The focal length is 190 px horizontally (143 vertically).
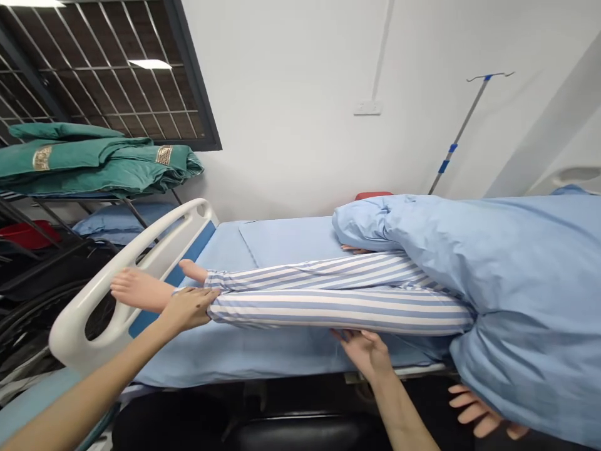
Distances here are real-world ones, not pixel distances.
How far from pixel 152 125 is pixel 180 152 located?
1.774 ft

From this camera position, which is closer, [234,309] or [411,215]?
[234,309]

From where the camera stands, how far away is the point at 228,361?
48.2cm

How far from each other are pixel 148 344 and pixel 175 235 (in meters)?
0.545

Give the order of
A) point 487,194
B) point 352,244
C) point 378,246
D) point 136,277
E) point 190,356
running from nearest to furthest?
point 136,277
point 190,356
point 378,246
point 352,244
point 487,194

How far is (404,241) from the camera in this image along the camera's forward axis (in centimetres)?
60.9

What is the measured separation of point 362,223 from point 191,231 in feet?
2.366

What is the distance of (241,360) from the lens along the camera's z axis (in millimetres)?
484

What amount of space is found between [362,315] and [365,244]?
458 millimetres

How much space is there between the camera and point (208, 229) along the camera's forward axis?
102.2cm

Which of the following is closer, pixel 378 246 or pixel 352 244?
pixel 378 246

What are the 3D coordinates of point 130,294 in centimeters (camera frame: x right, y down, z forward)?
(-31.8, 17.0, 35.6)

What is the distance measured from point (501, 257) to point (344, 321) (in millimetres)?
365

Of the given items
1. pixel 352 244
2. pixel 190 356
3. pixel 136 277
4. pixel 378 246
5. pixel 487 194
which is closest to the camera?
pixel 136 277

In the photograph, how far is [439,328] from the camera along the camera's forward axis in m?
0.444

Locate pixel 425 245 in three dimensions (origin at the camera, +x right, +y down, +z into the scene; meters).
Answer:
(0.340, 0.073, 0.538)

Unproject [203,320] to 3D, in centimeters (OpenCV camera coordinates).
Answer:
(-19.1, 24.6, 37.7)

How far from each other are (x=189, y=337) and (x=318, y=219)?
2.965 feet

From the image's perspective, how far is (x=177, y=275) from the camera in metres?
0.721

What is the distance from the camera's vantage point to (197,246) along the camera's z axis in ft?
2.897

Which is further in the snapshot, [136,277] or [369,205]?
[369,205]

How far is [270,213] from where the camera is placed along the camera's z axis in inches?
56.97

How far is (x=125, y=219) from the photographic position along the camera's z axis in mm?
1271
